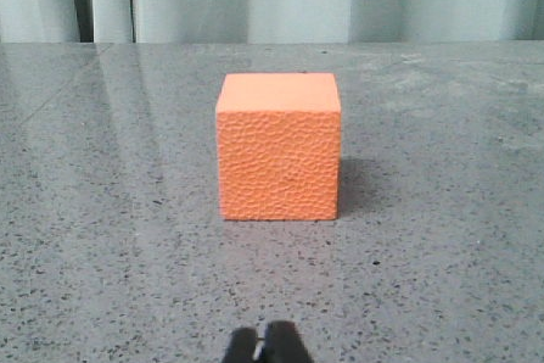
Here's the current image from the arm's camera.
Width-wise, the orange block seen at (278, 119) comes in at 5.9 cm.
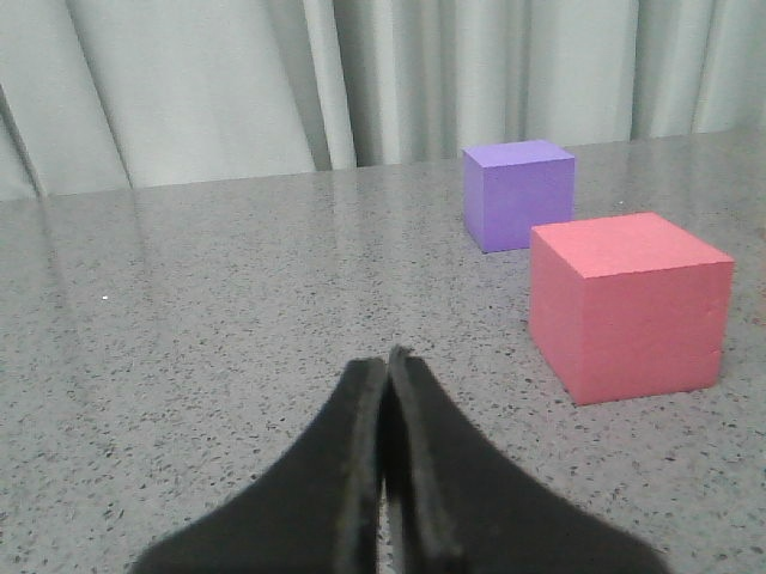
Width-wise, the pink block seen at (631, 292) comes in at 8.4 cm.
